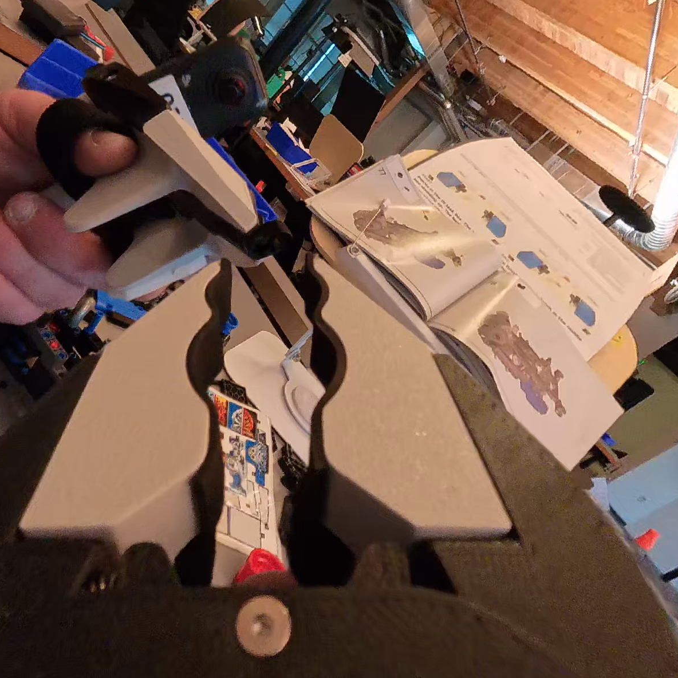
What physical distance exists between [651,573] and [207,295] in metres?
0.407

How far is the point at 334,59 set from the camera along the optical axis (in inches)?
169.23

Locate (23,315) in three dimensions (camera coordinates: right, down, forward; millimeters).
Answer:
(-146, -11, 191)

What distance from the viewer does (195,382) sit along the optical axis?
0.086 meters

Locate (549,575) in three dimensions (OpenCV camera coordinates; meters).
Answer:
(0.025, 0.029, 0.065)

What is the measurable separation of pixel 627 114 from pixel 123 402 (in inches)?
245.02

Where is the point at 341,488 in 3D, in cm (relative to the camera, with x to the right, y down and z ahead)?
(-0.1, 2.2, 7.3)

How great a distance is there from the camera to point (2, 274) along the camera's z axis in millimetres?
178

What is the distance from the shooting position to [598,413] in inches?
20.15

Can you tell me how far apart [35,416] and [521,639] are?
0.075m

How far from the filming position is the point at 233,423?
42.4 cm

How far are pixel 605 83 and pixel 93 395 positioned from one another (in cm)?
639.8

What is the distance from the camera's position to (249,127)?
230.2 centimetres

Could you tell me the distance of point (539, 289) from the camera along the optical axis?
0.538 metres

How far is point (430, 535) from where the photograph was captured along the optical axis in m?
0.067

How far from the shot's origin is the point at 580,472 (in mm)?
4465
